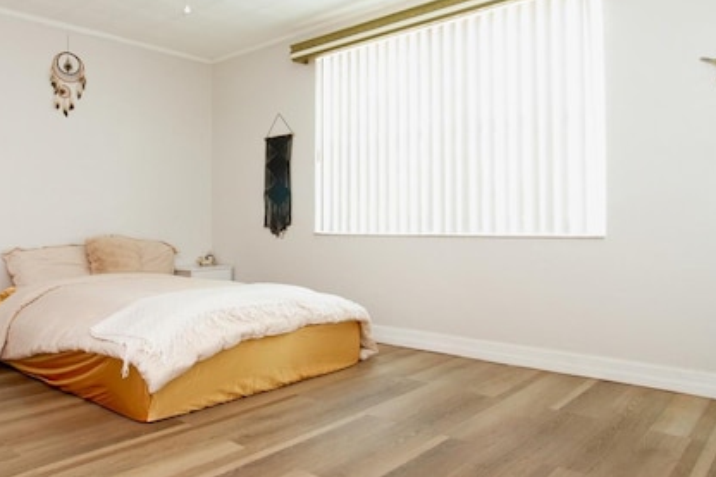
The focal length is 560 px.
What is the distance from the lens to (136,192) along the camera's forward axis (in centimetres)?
489

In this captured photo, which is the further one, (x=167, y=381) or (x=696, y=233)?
(x=696, y=233)

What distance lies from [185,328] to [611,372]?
2.37 metres

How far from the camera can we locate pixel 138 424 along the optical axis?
2430mm

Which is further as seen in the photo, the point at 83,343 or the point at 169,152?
the point at 169,152

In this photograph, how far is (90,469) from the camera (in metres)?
1.95

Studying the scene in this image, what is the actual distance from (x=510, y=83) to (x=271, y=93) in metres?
2.26

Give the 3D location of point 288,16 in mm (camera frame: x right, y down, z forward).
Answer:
(-565, -1782, 4427)

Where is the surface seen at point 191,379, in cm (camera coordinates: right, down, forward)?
(-79, 67, 261)

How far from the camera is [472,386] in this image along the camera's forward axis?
319 cm

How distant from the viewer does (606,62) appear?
3.36 meters

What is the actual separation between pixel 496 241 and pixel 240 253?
2564mm

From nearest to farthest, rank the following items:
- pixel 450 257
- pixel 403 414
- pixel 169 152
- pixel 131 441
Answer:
pixel 131 441
pixel 403 414
pixel 450 257
pixel 169 152

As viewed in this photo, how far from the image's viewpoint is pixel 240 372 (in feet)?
9.35

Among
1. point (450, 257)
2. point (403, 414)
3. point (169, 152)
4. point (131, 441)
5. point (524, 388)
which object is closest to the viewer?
point (131, 441)

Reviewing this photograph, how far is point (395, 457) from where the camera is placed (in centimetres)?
218

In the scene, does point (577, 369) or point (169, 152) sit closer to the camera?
point (577, 369)

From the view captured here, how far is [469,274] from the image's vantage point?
3922 millimetres

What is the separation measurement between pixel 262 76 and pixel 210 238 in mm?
1685

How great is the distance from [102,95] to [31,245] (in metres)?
1.42

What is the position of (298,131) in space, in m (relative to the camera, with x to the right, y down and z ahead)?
(-0.53, -0.94, 4.91)

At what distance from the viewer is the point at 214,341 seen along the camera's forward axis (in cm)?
266

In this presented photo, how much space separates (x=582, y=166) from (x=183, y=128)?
3593 mm
